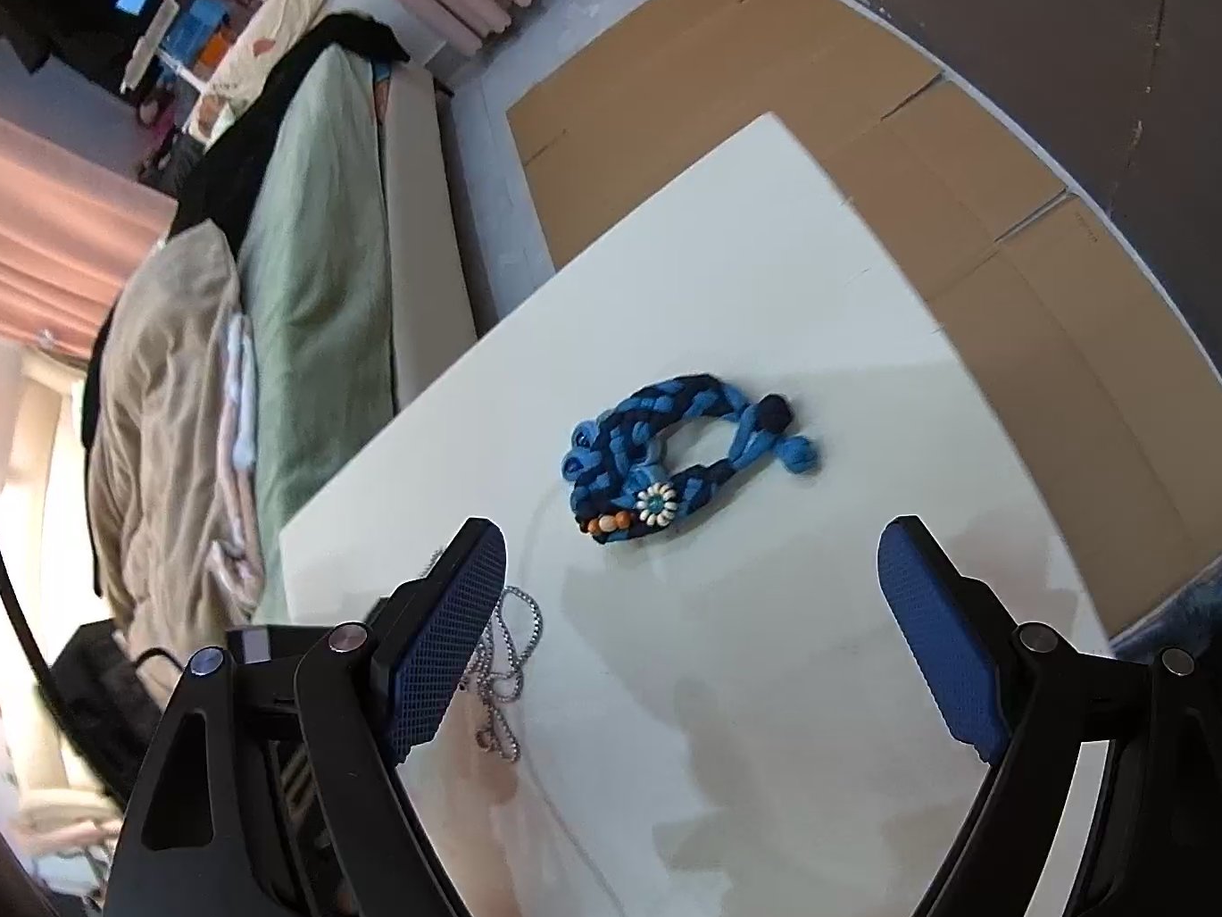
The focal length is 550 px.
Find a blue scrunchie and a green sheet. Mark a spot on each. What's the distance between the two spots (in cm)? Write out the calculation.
Blue scrunchie: pixel (623, 491), depth ≈ 18.5 cm
Green sheet: pixel (315, 245), depth ≈ 57.1 cm
Difference across the image ≈ 49.9 cm
Depth difference = 57.1 - 18.5 = 38.6 cm
Total distance = √(difference across the image² + depth difference²) = √(49.9² + 38.6²) = 63.1 cm
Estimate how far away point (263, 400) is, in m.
0.441
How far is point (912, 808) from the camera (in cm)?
11.8
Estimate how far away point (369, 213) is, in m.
0.708
